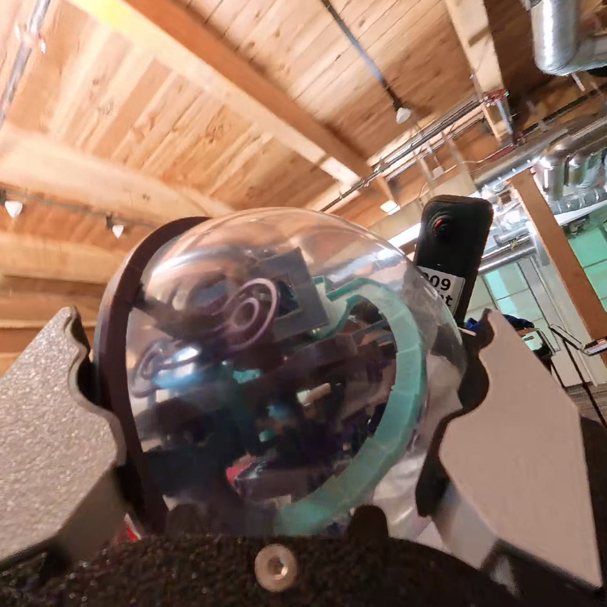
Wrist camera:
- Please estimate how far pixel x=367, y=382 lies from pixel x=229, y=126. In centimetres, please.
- 319 centimetres.
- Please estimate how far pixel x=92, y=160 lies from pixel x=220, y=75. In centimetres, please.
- 129 centimetres.
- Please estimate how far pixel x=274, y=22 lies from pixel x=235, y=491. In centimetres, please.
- 285 centimetres.
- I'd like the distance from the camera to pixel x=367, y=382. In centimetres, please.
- 11 centimetres.
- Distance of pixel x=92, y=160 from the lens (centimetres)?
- 265 centimetres.
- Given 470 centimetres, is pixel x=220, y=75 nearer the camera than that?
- Yes.
